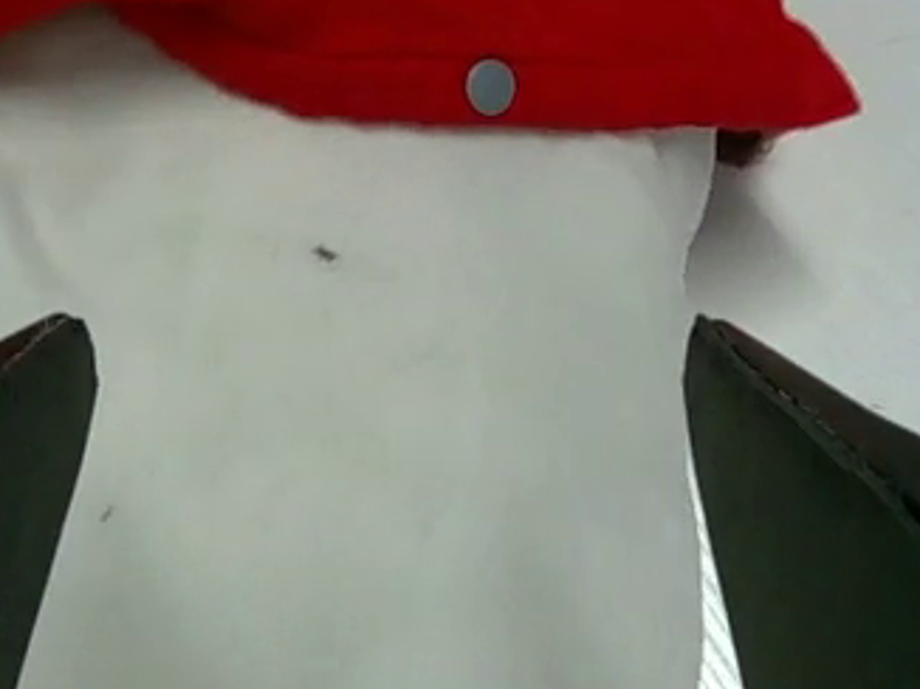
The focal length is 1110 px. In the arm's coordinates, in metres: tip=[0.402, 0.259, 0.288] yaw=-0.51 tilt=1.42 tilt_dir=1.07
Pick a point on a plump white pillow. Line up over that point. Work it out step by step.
Plump white pillow: pixel (368, 636)
Going straight down, the gripper lands at: (445, 541)
Error right in the image ≈ -0.016 m
Error up in the image ≈ -0.020 m
Image right, in the arm's axes = (cos(yaw), sin(yaw)) = (cos(-0.51), sin(-0.51)) = (0.873, -0.488)
Image up, in the arm's axes = (-sin(yaw), cos(yaw)) = (0.488, 0.873)
Move = error right × image right + error up × image up = -0.016 × (0.873, -0.488) + (-0.020) × (0.488, 0.873) = (-0.024, -0.010) m
Goal = tip + move = (0.402, 0.259) + (-0.024, -0.010) = (0.378, 0.249) m
Distance to move = √((-0.024)² + (-0.010)²) = 0.026 m
Lined up to begin with (within 0.02 m)? 0.026 ≥ 0.02, so no
